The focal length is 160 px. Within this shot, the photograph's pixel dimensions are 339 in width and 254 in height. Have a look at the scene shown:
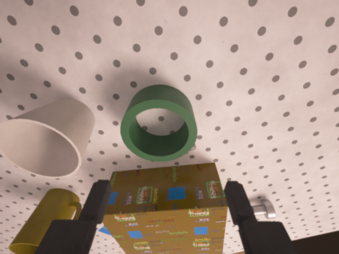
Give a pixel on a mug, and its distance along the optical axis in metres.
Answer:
(43,217), 0.299 metres

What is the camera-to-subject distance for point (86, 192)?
35.8cm

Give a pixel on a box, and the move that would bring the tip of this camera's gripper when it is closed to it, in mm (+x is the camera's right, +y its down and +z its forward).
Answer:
(167, 210), offset (-1, 83, 128)

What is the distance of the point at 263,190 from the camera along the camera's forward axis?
13.84 inches

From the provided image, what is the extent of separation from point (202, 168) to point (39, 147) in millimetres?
252

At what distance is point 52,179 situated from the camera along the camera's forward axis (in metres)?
0.333

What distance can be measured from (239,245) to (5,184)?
641 mm

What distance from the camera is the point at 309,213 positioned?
0.403 m

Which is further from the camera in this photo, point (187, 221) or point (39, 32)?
point (187, 221)

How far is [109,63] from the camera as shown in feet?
0.671

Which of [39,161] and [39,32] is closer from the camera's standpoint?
[39,32]

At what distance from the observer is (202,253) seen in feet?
1.086

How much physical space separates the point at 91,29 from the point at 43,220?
0.334m

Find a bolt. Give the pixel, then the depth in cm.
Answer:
(264,209), 35.0 cm

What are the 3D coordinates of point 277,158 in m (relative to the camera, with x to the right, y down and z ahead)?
(0.197, 0.057, 0.296)

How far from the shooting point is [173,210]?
0.239 metres

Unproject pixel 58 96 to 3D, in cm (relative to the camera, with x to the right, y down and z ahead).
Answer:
(-15.6, -4.4, 22.9)

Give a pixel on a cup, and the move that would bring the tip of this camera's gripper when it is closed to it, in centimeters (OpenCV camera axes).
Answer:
(45, 143), offset (-17.3, -1.6, 11.7)

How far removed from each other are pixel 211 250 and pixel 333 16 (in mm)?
403

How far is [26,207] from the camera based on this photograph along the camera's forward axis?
0.394 metres

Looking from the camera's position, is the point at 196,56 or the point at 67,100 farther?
the point at 67,100
